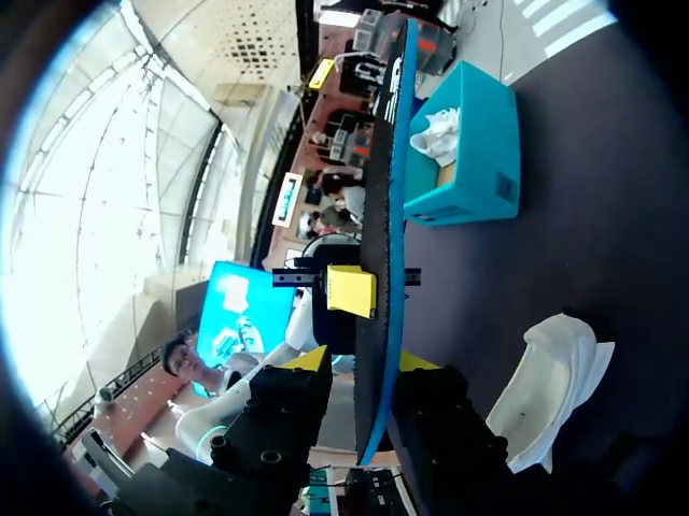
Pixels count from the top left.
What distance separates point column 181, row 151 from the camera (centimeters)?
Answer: 344.9 cm.
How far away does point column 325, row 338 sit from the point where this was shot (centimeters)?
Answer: 21.7 cm.
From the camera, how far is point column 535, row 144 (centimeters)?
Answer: 26.1 cm.
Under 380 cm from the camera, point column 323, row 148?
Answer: Nope.
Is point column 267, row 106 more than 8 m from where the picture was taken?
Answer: Nope.
